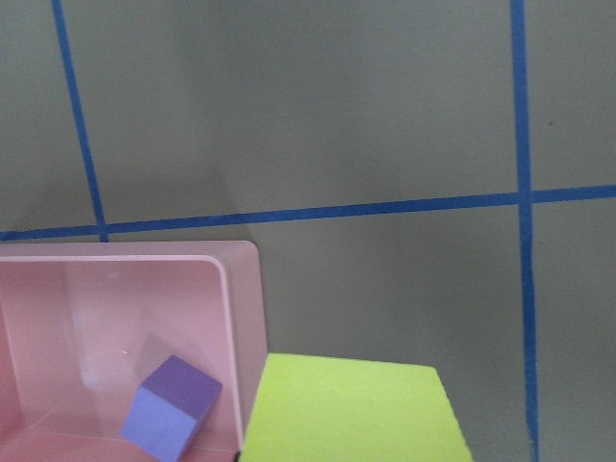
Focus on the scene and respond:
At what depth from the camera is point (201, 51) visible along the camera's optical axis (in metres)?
0.392

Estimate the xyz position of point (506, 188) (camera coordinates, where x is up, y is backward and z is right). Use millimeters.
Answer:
(33, -360, 161)

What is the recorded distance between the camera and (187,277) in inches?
17.10

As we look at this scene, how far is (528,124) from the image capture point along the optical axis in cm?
34.8

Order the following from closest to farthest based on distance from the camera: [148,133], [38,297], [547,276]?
1. [547,276]
2. [148,133]
3. [38,297]

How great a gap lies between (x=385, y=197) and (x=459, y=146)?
0.072 m

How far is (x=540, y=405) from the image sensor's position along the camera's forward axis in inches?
15.10

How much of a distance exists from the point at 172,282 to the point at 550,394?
1.174ft

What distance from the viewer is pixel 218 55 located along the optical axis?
39.0 cm

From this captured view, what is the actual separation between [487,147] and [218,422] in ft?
1.205

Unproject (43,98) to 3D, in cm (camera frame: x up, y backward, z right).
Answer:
(12.8, -43.5, -26.0)

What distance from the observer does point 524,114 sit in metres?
0.347

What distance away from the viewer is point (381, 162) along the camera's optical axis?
0.377m

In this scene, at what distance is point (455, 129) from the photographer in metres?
0.360

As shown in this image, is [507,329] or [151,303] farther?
[151,303]

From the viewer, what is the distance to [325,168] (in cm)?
38.8

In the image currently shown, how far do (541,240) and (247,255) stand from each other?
0.243 m

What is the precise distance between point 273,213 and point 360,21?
176 millimetres

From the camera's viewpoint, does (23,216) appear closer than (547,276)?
No

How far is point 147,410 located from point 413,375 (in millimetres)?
329

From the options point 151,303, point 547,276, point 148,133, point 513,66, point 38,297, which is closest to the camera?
point 513,66

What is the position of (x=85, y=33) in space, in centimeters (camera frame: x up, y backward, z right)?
(18.3, -41.3, -20.8)

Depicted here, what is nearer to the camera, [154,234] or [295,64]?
[295,64]
